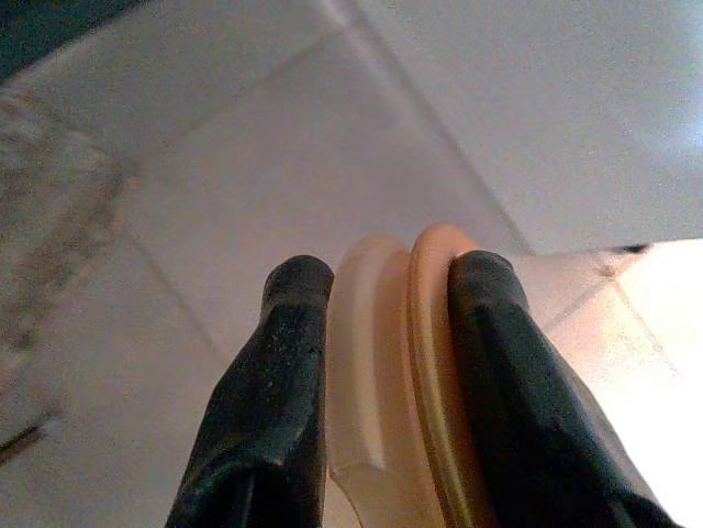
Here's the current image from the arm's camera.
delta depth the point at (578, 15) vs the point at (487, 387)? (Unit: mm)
332 millimeters.
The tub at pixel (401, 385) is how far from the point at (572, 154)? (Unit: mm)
524 millimeters.
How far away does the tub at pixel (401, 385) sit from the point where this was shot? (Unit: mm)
72 millimeters.
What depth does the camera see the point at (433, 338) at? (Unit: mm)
74 millimeters.
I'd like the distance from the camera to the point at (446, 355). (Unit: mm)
72 millimeters.
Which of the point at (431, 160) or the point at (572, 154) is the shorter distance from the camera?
The point at (572, 154).
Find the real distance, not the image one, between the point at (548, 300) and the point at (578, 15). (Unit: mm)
442 millimeters.
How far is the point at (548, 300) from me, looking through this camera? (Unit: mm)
716 millimeters.
